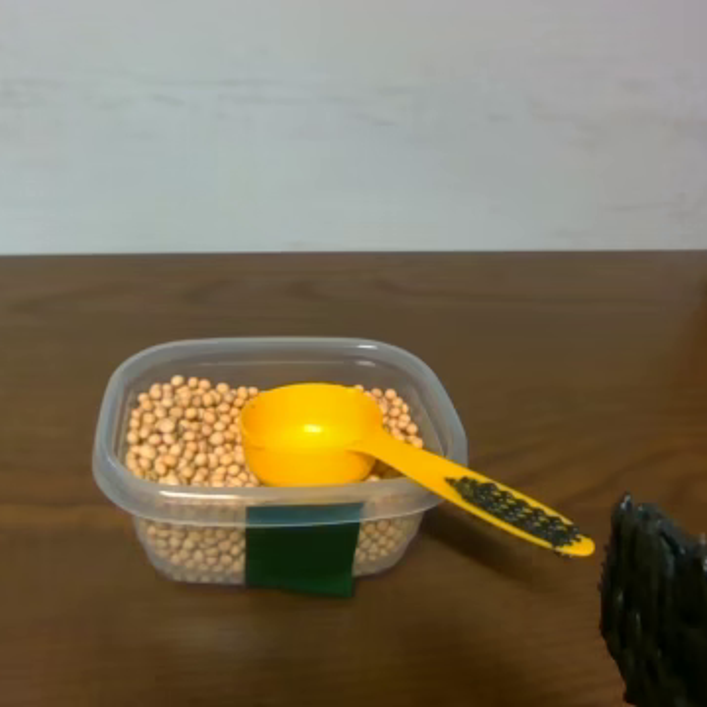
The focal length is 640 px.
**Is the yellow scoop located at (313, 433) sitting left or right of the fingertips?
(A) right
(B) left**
(A) right

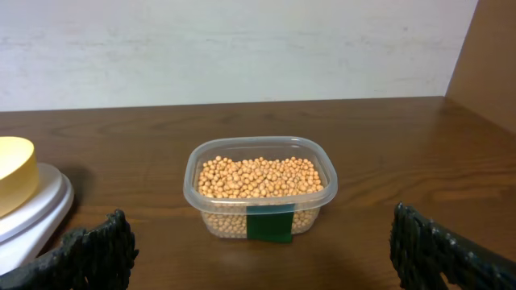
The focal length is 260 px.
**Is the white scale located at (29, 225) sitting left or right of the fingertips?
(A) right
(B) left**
(B) left

